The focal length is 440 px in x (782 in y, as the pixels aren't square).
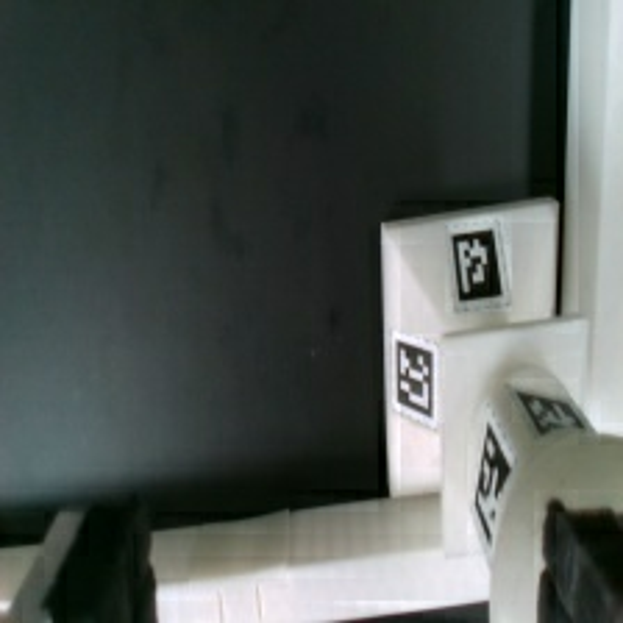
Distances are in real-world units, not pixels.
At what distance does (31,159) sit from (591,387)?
288 millimetres

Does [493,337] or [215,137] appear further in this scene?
[215,137]

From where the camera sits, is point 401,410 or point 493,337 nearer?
point 493,337

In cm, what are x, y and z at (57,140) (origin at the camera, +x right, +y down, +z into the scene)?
(-13.2, -4.8, 22.4)

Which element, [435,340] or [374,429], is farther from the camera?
[374,429]

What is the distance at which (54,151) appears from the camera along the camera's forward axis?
22.5cm

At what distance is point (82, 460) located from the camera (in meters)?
0.255

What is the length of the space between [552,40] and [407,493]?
15.1 centimetres

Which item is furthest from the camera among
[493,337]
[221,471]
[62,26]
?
[221,471]

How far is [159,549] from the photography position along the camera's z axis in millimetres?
253

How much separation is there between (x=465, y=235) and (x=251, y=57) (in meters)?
0.118

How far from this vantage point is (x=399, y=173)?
0.228 metres

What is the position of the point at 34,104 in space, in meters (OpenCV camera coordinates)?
(-0.141, -0.057, 0.221)

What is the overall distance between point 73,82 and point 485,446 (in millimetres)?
213

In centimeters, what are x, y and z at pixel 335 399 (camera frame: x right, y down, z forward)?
(1.1, 3.0, 24.8)

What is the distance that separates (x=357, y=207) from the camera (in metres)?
0.231

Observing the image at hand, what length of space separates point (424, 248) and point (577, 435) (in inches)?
3.84

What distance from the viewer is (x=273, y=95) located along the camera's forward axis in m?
0.221

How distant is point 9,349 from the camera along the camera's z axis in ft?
0.799

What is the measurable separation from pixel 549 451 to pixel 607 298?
10.0 centimetres

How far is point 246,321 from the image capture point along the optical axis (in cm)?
24.1

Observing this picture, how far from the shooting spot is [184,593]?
23.6cm

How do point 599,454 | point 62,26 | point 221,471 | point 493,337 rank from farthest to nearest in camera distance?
point 221,471, point 62,26, point 493,337, point 599,454
